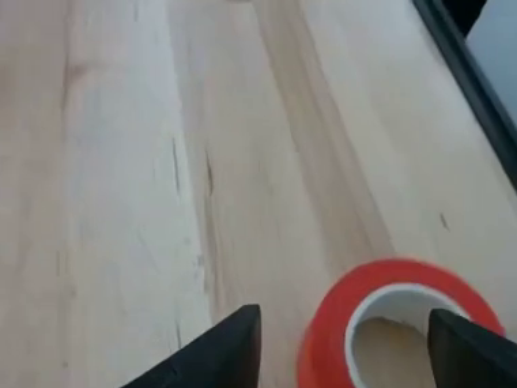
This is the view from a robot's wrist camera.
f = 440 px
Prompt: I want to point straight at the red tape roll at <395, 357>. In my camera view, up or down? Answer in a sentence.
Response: In the camera picture, the vertical way to aim at the red tape roll at <395, 357> is down.

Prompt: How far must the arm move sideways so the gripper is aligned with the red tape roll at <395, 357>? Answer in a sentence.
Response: The horizontal offset in the image from the tool tip to the red tape roll at <395, 357> is 2.1 cm right.

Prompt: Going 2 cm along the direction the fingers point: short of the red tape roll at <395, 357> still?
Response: yes

